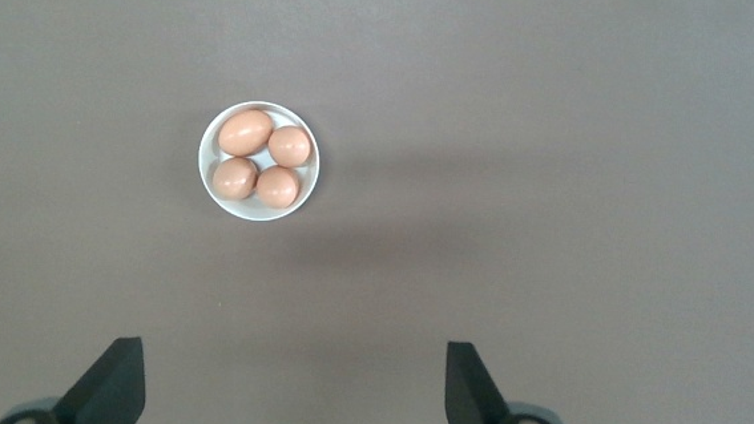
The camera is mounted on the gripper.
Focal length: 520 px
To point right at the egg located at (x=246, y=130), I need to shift 0.072 m to the left and 0.054 m up.
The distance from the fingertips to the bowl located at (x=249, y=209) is 0.366 m.
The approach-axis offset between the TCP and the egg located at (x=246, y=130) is 0.352 m.
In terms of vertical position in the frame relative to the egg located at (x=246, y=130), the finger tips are further down.
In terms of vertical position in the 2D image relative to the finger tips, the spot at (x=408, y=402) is further down.
